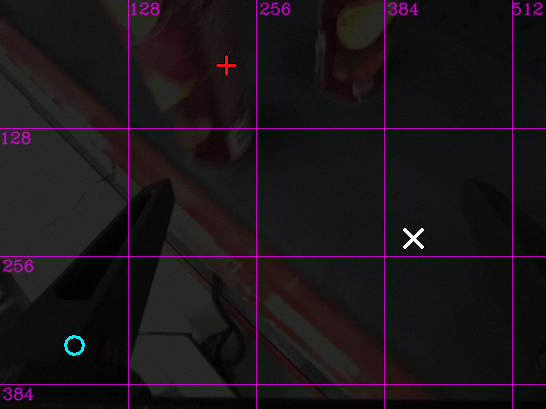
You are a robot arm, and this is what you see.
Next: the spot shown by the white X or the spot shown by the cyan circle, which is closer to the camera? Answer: The spot shown by the cyan circle.
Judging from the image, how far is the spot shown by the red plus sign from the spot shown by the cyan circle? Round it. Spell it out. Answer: Twenty centimetres.
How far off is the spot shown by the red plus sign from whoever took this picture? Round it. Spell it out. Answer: Twenty-three centimetres.
